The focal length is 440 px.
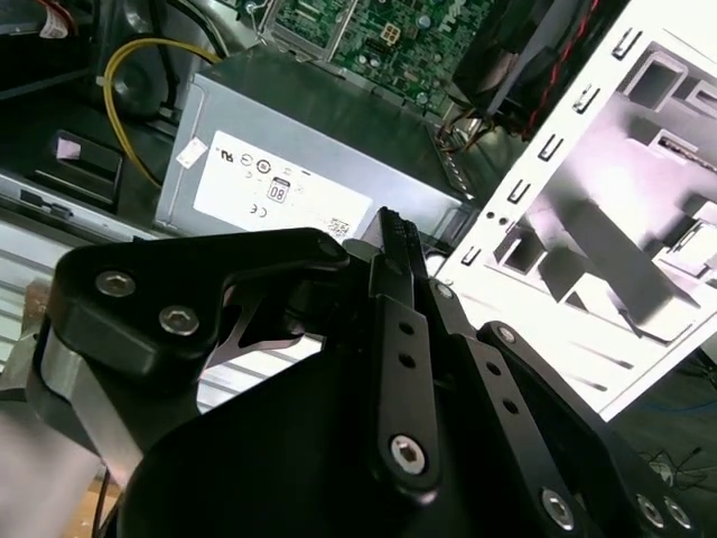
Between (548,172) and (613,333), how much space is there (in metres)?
0.345

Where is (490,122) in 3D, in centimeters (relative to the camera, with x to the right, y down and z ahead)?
(7.9, -8.5, 26.2)

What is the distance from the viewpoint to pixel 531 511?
0.061 meters

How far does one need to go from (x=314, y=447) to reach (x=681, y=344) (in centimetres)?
53.0

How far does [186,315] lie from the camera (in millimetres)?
76

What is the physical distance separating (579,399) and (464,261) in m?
0.120

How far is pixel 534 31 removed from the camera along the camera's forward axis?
0.172 m

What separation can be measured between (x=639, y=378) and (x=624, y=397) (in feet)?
0.102

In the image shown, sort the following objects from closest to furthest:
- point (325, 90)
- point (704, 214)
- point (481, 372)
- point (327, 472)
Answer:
point (327, 472)
point (481, 372)
point (325, 90)
point (704, 214)

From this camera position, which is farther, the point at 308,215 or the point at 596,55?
the point at 308,215

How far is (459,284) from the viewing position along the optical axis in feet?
0.729

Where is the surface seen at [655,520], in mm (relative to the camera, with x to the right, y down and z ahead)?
(50, 42, 73)

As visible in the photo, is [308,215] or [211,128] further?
[308,215]

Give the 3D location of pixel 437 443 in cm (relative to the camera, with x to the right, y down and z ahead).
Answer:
(1.2, 2.7, 6.8)

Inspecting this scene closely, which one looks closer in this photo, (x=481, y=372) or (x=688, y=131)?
(x=481, y=372)

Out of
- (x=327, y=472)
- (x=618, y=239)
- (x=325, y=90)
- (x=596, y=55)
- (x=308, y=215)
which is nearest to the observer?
(x=327, y=472)

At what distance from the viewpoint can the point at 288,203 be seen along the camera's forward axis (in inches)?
8.49

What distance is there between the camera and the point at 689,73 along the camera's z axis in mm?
309

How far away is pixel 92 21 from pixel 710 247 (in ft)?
1.695

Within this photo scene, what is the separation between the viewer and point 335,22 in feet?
0.956

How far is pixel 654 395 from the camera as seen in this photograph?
5.517 feet

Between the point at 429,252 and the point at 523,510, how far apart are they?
0.524 ft

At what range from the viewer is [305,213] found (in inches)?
8.60
